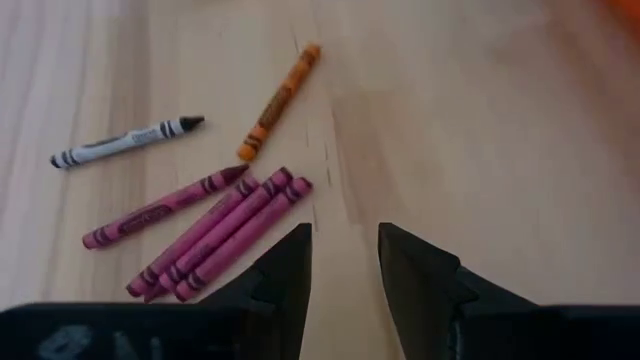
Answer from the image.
Question: What's the left/right, up/down, in/out move that gets the jaws onto the grey-white crayon at column 126, row 143? Roughly is fine.
Answer: left 5 inches, up 1 inch and forward 3 inches

Question: Still short of the orange crayon at column 278, row 100 after the jaws advance 2 inches straight ahead?
Answer: yes

Question: quick check: the orange crayon at column 278, row 100 left or right of the tool tip
Answer: left

